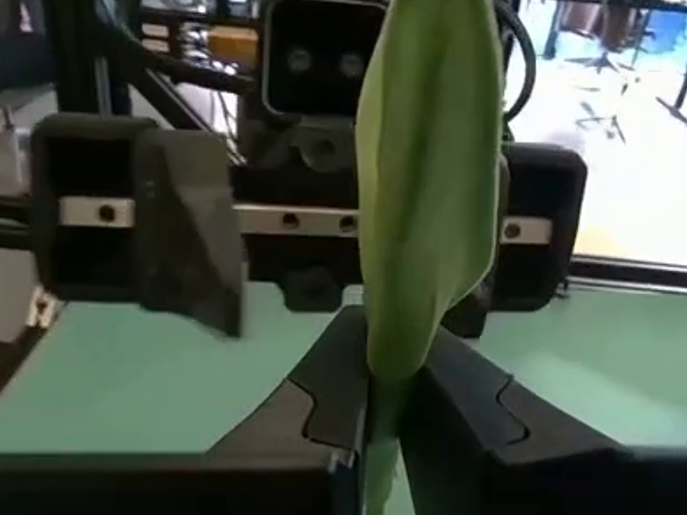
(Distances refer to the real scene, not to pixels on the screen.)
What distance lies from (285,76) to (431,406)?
5.57 inches

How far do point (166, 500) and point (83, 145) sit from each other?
0.15 m

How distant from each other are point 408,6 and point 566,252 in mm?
154

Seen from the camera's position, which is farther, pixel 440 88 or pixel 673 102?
pixel 673 102

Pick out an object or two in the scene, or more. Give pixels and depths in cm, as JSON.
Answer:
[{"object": "green-stemmed flower", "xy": [426, 157], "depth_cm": 7.4}]

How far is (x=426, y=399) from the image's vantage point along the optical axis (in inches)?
3.19

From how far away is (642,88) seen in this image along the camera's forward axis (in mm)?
3892

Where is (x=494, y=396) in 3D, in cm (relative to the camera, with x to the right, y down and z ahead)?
(1.9, 1.7, 7.1)

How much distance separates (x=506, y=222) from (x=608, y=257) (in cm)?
50.3

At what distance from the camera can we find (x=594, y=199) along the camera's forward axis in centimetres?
274.5

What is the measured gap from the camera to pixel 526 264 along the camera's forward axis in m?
0.20

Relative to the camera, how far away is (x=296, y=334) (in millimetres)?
497

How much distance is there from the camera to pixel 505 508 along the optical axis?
0.06m

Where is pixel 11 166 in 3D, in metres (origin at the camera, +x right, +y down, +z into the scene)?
(-1.387, -0.382, 2.349)

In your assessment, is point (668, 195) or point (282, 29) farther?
point (668, 195)

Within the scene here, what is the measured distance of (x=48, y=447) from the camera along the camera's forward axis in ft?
1.24

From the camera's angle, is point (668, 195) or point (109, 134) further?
point (668, 195)

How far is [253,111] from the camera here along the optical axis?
19.3 cm
